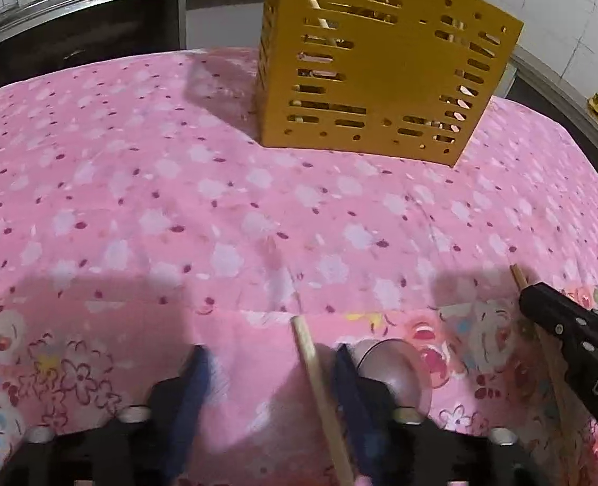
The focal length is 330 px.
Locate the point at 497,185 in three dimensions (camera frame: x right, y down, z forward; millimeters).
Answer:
(162, -50, 230)

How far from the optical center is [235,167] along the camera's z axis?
0.184m

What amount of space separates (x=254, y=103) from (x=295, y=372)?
193mm

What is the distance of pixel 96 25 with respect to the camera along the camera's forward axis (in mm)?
609

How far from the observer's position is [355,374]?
3.94 inches

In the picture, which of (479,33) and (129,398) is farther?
(479,33)

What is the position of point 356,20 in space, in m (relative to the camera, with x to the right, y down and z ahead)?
(0.032, -0.116, 0.141)

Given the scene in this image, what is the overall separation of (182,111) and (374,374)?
0.676 ft

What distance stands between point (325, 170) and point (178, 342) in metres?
0.130

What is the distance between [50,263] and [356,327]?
0.149 metres

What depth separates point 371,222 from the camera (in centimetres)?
17.6

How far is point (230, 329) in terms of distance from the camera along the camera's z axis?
0.418 ft

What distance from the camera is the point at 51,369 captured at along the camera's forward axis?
0.100 metres

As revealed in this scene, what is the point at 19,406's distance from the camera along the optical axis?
0.086 m

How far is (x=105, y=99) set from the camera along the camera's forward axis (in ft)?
0.704

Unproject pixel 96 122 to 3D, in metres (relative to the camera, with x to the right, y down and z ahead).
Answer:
(-0.144, -0.092, 0.195)

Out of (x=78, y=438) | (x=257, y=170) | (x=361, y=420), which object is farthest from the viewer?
(x=257, y=170)

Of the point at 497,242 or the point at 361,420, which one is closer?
the point at 361,420

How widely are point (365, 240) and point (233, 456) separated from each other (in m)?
0.119

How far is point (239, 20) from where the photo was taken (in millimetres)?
847

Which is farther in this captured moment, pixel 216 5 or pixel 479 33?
pixel 216 5

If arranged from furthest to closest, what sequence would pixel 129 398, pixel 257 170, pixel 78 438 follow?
pixel 257 170 → pixel 129 398 → pixel 78 438

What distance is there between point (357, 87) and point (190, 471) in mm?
206
